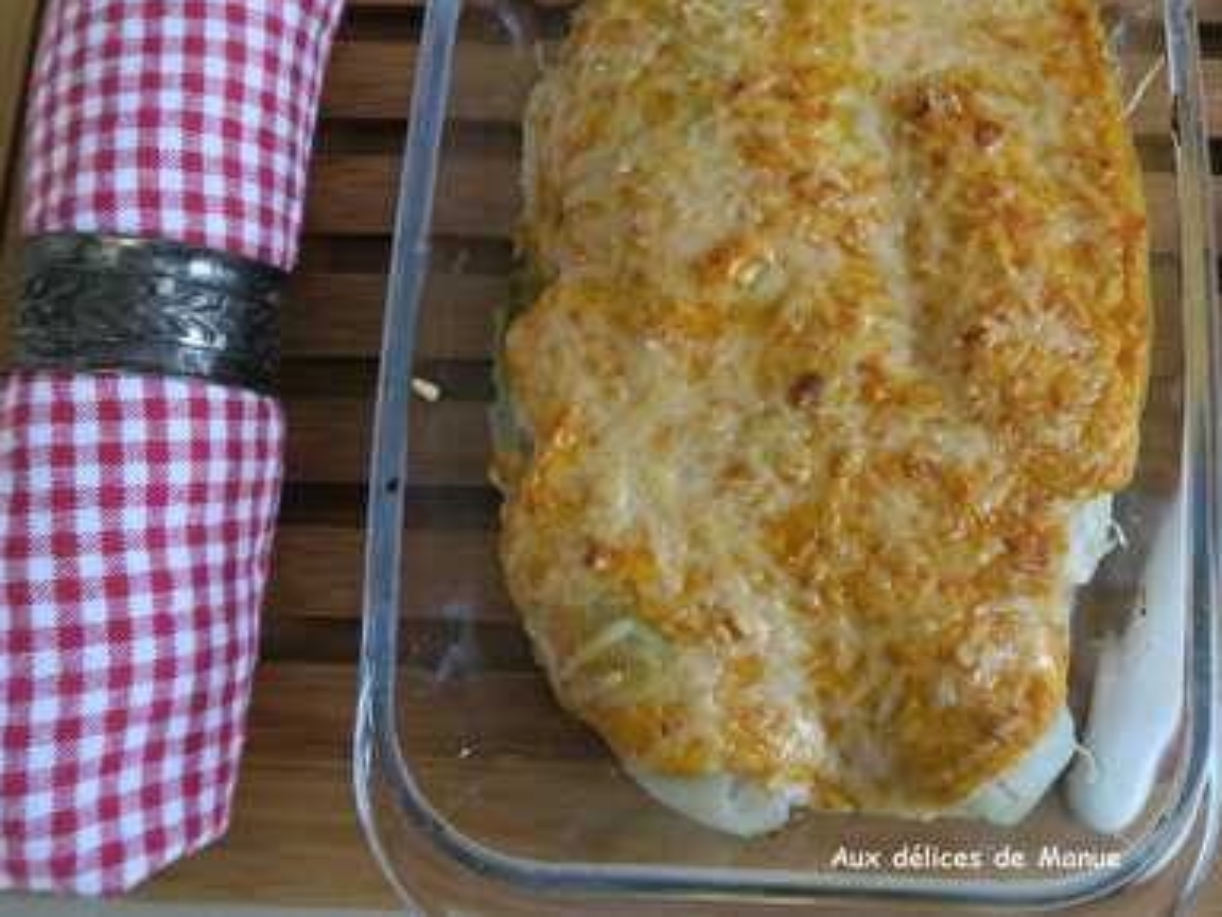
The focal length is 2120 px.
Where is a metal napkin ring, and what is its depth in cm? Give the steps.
Location: (147, 310)
Endpoints: (23, 294), (275, 326)
Size in the image = √((275 − 23)² + (326 − 294)²) = 254 px
Real size ≈ 4.9 cm
Depth = focal length × real size / size in the image = 2120 × 4.9 / 254 = 40.9 cm
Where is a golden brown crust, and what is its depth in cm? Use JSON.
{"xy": [822, 355], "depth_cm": 39.2}
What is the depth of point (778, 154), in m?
0.401
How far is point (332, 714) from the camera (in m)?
0.419
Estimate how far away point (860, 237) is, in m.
0.400
